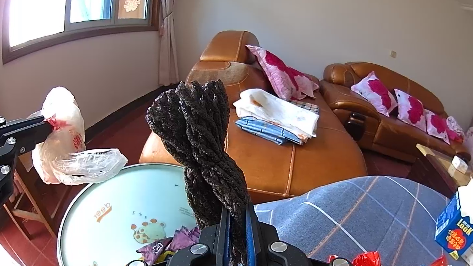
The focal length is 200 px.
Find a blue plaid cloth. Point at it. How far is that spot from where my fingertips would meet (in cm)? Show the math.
Where the fingertips would meet: at (236, 214), depth ≈ 12.9 cm
Blue plaid cloth: at (272, 133), depth ≈ 80.6 cm
Ahead = object depth − fingertip depth = 80.6 − 12.9 = 67.7 cm
Right of the fingertips ≈ 15.4 cm
Down from the fingertips ≈ -14.3 cm
Distance = √(ahead² + right² + down²) = √(67.7² + 15.4² + (-14.3)²) = 70.9 cm
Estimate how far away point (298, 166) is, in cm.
74.3
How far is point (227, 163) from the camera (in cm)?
12.0
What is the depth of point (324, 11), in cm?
174.4
